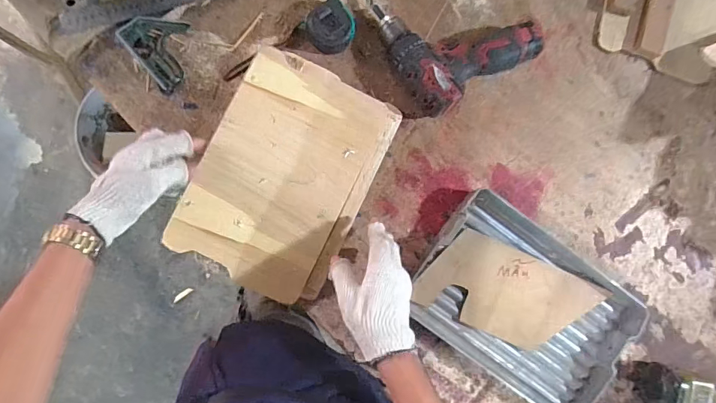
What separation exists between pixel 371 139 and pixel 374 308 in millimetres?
223

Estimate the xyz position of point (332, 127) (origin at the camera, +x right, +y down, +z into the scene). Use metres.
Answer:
(-0.033, -0.095, 0.554)

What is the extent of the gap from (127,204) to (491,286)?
46.1 cm

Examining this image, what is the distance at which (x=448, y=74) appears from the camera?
56.4cm

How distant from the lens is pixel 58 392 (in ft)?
3.826

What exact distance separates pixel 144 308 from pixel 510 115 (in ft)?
3.630

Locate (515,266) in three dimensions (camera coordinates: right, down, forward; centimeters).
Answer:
(21.6, 9.0, 59.9)

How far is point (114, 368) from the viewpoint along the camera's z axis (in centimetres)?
121.0

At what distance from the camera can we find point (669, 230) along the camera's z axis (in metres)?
0.645

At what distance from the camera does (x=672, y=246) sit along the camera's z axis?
2.106ft

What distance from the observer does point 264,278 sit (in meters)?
0.541

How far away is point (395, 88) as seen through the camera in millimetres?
599

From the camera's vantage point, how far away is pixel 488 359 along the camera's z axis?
596mm

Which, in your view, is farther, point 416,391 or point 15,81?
point 15,81

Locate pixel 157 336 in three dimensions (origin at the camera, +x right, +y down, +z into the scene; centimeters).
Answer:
(-57.6, 38.7, 123.7)

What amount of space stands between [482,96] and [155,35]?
0.451m

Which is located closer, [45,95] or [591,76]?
[591,76]

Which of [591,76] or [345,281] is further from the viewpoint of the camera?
[591,76]

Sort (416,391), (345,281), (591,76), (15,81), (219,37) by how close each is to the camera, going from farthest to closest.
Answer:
(15,81), (591,76), (219,37), (345,281), (416,391)

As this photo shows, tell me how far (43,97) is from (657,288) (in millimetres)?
1467

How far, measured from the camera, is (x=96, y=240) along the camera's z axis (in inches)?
16.90

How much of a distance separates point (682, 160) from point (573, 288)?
263 mm

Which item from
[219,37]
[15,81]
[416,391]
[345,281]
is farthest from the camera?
[15,81]
